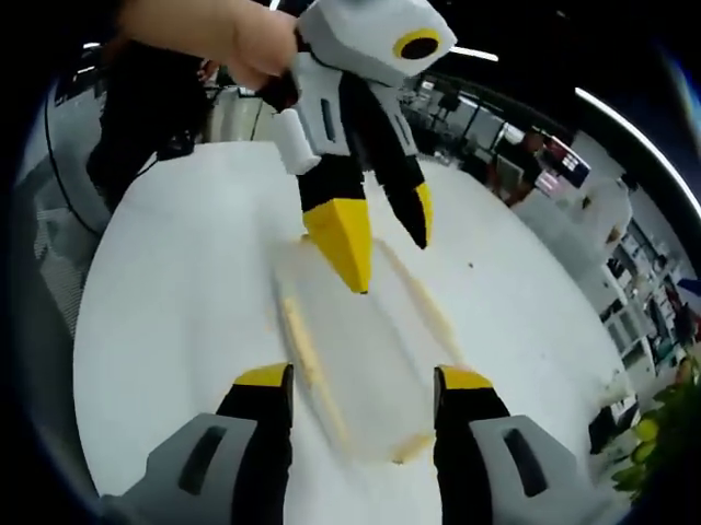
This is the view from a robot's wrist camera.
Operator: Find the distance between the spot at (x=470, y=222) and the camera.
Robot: 50.7 cm
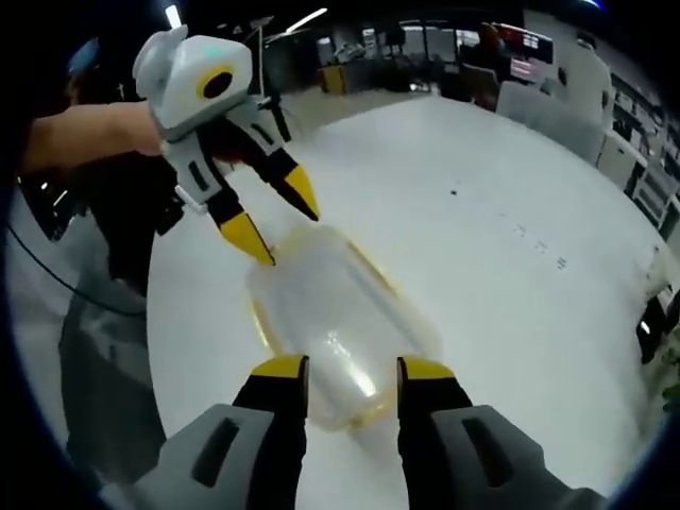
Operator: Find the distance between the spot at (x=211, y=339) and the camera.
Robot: 24.3 cm
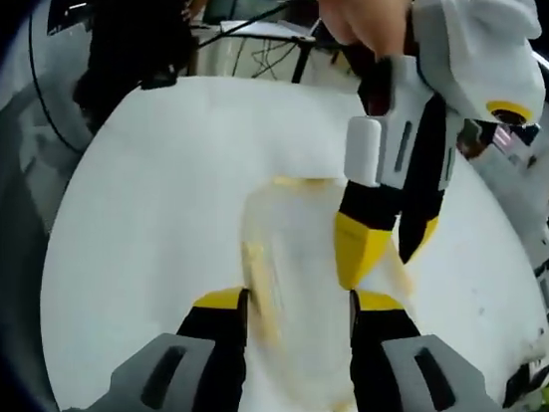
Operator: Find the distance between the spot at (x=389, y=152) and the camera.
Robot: 7.8 cm
